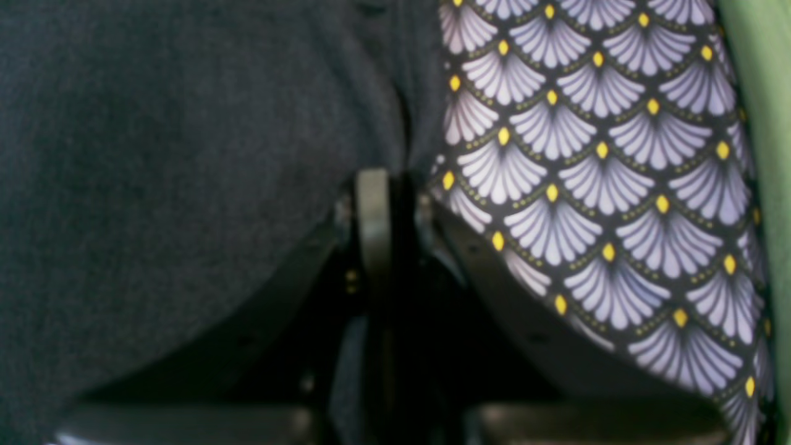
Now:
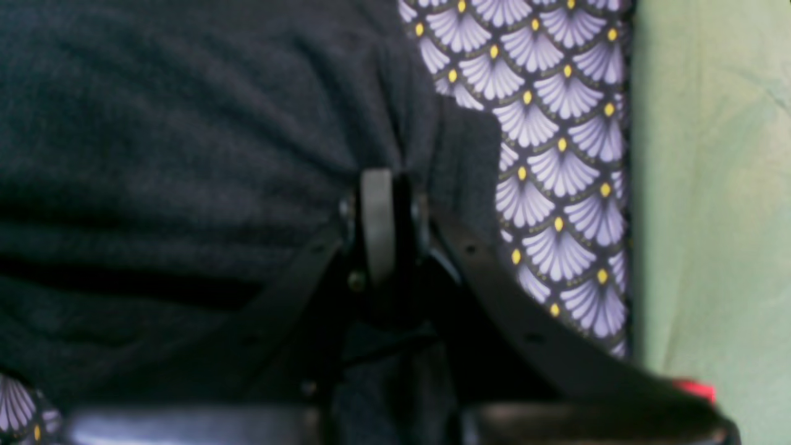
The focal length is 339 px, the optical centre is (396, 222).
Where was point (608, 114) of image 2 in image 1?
out of view
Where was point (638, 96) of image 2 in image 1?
out of view
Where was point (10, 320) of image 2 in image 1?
out of view
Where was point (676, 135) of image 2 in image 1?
out of view
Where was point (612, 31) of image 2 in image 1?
out of view
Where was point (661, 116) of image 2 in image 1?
out of view
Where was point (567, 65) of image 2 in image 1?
out of view
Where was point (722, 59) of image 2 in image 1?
out of view
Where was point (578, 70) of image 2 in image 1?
out of view
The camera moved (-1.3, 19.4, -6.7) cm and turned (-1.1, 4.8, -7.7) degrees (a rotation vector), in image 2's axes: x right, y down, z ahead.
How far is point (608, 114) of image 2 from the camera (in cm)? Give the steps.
Same point in image 1: out of view, so can't triangulate
Depth by eye ≈ 16.5 cm
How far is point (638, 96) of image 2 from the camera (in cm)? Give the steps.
Same point in image 1: out of view, so can't triangulate
Depth by eye ≈ 16.6 cm
